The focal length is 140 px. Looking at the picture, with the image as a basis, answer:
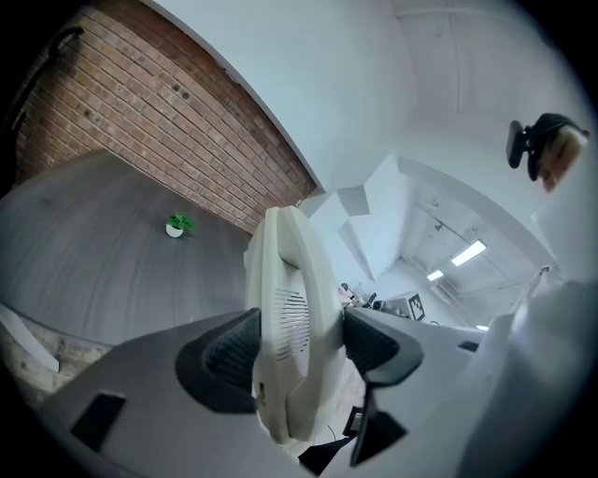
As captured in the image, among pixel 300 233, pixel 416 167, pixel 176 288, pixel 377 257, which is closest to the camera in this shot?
pixel 300 233

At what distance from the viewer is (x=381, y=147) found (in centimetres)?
94.2

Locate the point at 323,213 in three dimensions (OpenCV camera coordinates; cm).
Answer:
(20.1, -22.1, 113.5)

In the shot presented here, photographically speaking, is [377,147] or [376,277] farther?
[376,277]

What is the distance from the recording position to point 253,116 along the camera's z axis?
62.6cm

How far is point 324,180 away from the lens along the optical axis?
1010 millimetres

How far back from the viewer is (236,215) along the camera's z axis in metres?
0.950

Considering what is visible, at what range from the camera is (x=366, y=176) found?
36.60 inches

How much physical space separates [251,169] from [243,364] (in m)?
0.963

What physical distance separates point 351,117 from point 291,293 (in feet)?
3.860

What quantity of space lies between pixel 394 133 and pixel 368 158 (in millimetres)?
569

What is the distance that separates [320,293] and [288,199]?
3.582ft

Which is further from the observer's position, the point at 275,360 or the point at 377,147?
the point at 377,147

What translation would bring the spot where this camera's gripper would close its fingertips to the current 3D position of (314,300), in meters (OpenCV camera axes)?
(0.002, -0.016, -0.026)

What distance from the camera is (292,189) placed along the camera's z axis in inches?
42.26

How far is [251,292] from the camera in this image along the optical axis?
98 millimetres

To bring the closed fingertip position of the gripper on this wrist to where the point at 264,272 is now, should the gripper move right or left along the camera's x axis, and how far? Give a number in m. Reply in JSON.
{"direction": "left", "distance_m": 0.033}

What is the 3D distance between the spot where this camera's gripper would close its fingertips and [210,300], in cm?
40.6

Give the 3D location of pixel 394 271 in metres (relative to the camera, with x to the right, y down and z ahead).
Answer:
(3.890, 1.269, 5.039)

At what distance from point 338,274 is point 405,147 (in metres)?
2.275

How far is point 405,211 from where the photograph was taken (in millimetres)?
2450

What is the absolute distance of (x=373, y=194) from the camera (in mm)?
1069

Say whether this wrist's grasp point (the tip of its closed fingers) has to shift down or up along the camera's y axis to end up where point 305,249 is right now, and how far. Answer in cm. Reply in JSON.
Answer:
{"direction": "up", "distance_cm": 4.7}

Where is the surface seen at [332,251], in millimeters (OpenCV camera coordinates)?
(470, 164, 1973)

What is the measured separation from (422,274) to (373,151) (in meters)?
5.774

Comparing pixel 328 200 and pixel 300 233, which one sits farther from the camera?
pixel 328 200

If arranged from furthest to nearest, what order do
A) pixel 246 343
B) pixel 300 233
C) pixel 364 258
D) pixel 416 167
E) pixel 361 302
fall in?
pixel 361 302
pixel 364 258
pixel 416 167
pixel 300 233
pixel 246 343
